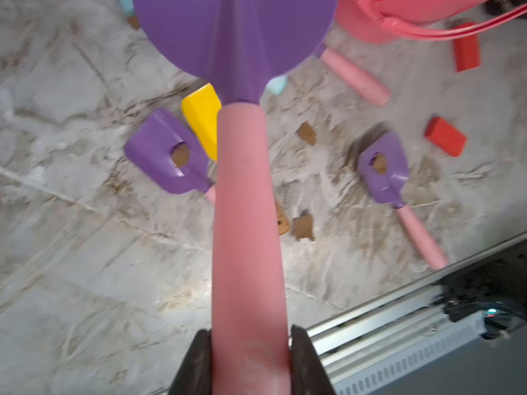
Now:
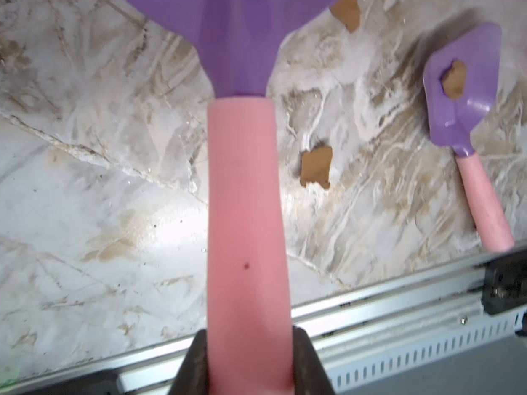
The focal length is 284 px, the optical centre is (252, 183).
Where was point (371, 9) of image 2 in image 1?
[321, 132]
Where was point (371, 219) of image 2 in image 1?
[347, 258]
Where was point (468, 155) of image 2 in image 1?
[402, 206]
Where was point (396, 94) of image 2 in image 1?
[347, 175]
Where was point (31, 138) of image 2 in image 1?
[131, 232]
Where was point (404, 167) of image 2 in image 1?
[362, 219]
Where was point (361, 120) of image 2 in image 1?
[328, 194]
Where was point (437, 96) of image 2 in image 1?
[371, 174]
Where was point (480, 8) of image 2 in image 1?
[386, 121]
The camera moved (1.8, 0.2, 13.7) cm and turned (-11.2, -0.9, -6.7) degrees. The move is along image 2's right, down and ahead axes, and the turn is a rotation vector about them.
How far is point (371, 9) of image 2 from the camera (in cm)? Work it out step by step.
In image 1: (321, 132)
Lens distortion: small, but non-square pixels can throw off triangulation
Depth by eye ≈ 22.0 cm
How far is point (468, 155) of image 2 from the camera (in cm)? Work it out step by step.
In image 1: (402, 206)
Lens distortion: small
With the camera's turn undone = (402, 206) rotated by (11.2, 0.9, 6.7) degrees = (407, 168)
Parallax in x = 407 - 468 = -61 px
Pixels from centre = 407 - 252 = 155 px
Depth = (focal length × move right - pixels from centre × move ahead) / parallax = (284 × 1.8 - 155 × 13.7) / (-61) = (511.2 - 2123.5) / (-61) = -1612.3 / (-61) = 26.4 cm
